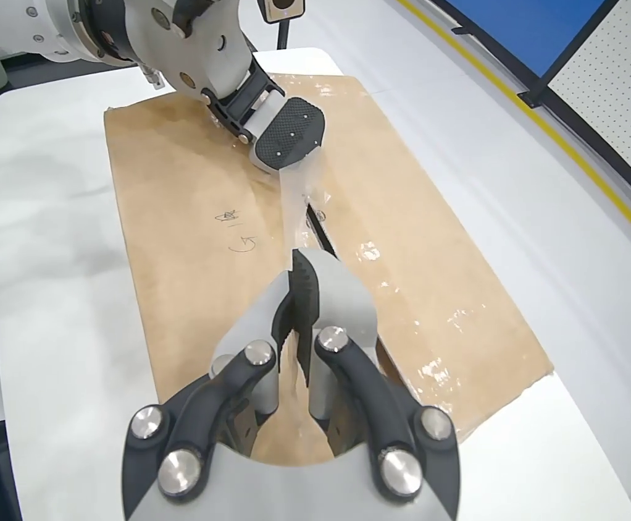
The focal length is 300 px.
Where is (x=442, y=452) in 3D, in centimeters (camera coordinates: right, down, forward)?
(2.7, 4.2, 6.5)

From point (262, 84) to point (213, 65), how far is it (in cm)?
4.2

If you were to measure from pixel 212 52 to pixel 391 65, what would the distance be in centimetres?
197.3

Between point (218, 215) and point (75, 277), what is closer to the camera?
point (218, 215)

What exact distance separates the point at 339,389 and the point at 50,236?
40.6 cm

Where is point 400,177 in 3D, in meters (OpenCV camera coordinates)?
(0.070, -0.067, 0.251)

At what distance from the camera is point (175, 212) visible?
19.8 cm

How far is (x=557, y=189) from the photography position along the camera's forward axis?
158.3cm

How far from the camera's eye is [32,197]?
342mm

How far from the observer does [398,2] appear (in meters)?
2.217

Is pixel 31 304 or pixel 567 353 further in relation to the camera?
pixel 567 353

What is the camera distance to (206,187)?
0.688 feet

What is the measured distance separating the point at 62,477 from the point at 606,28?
255.0 cm

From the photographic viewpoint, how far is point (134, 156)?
211mm

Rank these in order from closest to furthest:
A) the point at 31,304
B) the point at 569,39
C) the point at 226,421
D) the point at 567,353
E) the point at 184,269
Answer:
the point at 226,421 < the point at 184,269 < the point at 31,304 < the point at 567,353 < the point at 569,39

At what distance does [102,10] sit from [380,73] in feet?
6.108

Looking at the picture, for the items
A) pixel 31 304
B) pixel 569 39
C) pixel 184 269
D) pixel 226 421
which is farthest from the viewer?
pixel 569 39

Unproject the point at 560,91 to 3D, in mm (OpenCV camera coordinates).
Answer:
(1503, -1029, 1746)

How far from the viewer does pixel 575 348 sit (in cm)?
116.1

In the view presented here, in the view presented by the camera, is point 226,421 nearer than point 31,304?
Yes

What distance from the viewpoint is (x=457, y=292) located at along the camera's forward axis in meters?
0.211

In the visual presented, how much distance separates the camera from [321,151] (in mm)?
244

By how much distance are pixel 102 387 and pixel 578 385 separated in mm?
1480
